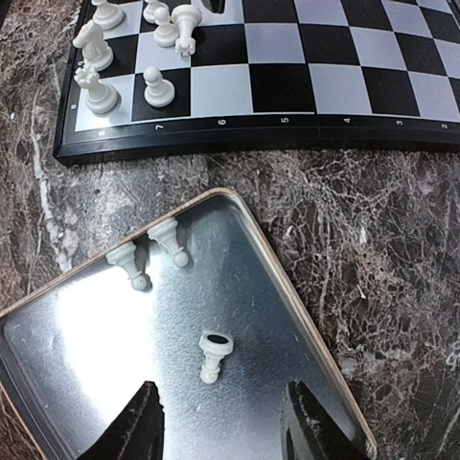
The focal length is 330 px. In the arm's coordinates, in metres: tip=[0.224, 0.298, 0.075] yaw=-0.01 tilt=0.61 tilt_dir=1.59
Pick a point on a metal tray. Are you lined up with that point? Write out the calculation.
Metal tray: at (71, 352)
Spot straight below the gripper: (225, 359)
Gap right in the image ~ -0.084 m
Gap up in the image ~ -0.003 m
Image right, in the arm's axes = (cos(yaw), sin(yaw)) = (cos(-0.01), sin(-0.01)) = (1.000, -0.010)
Image up, in the arm's axes = (-sin(yaw), cos(yaw)) = (0.010, 1.000)
Move = gap right * image right + gap up * image up = -0.084 * (1.000, -0.010) + (-0.003) * (0.010, 1.000) = (-0.084, -0.002) m
Target = tip + move = (0.224, 0.298) + (-0.084, -0.002) = (0.140, 0.296) m
Distance to move = sqrt((-0.084)**2 + (-0.002)**2) = 0.084 m
Lined up (within 0.02 m)? 0.084 >= 0.02, so no
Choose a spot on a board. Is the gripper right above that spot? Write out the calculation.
Board: at (282, 72)
Spot straight below the gripper: (225, 359)
Gap right in the image ~ 0.033 m
Gap up in the image ~ 0.145 m
Image right, in the arm's axes = (cos(yaw), sin(yaw)) = (cos(-0.01), sin(-0.01)) = (1.000, -0.010)
Image up, in the arm's axes = (-sin(yaw), cos(yaw)) = (0.010, 1.000)
Move = gap right * image right + gap up * image up = 0.033 * (1.000, -0.010) + 0.145 * (0.010, 1.000) = (0.034, 0.145) m
Target = tip + move = (0.224, 0.298) + (0.034, 0.145) = (0.258, 0.443) m
Distance to move = sqrt(0.034**2 + 0.145**2) = 0.149 m
Lined up (within 0.02 m)? 0.149 >= 0.02, so no
